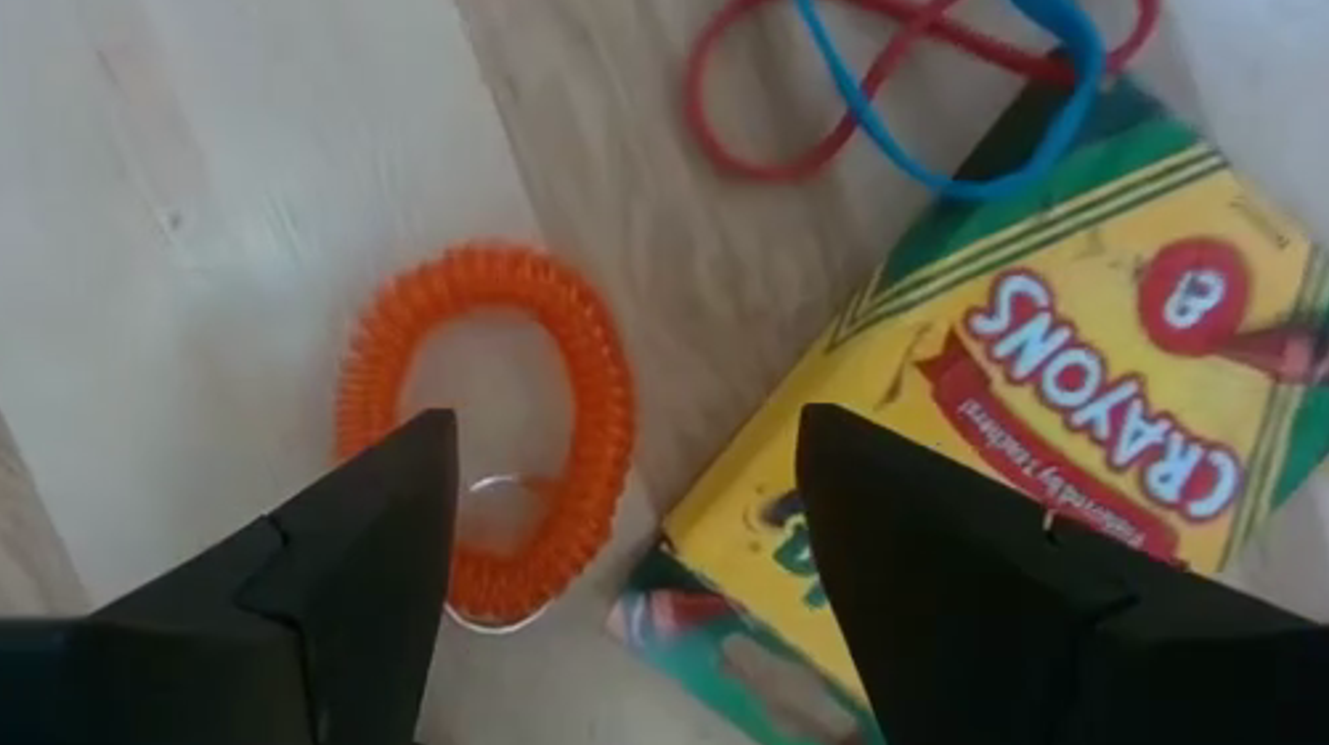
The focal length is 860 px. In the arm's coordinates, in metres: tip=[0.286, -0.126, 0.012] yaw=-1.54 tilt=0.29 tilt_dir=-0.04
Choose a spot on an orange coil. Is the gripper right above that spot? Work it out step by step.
Orange coil: pixel (486, 274)
Where the gripper would land: (624, 413)
Error right in the picture ≈ -0.020 m
Error up in the picture ≈ 0.021 m
Picture right, in the arm's axes = (cos(yaw), sin(yaw)) = (cos(-1.54), sin(-1.54)) = (0.031, -1.000)
Picture up, in the arm's axes = (-sin(yaw), cos(yaw)) = (1.000, 0.031)
Move = error right × picture right + error up × picture up = -0.020 × (0.031, -1.000) + 0.021 × (1.000, 0.031) = (0.020, 0.021) m
New position = tip + move = (0.286, -0.126) + (0.020, 0.021) = (0.306, -0.105) m
Distance to move = √(0.020² + 0.021²) = 0.029 m
Lined up (within 0.02 m)? 0.029 ≥ 0.02, so no
